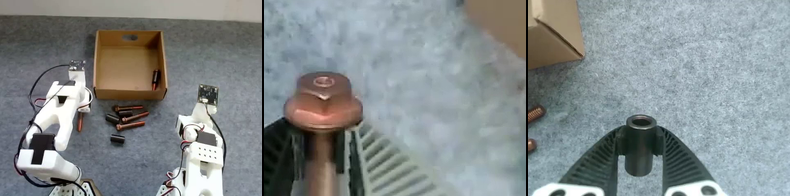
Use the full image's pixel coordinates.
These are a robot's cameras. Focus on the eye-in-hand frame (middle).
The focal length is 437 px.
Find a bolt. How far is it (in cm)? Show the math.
Position in the image: (321, 107)
Endpoints: (323, 72), (323, 131)
Size in the image = 131 − 72 = 59 px
Actual size ≈ 1.6 cm
Depth = focal length × actual size ÷ size in the image = 437 × 1.6 ÷ 59 = 11.9 cm
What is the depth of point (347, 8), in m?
0.12
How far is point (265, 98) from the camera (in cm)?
12.5
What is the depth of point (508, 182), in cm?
13.3
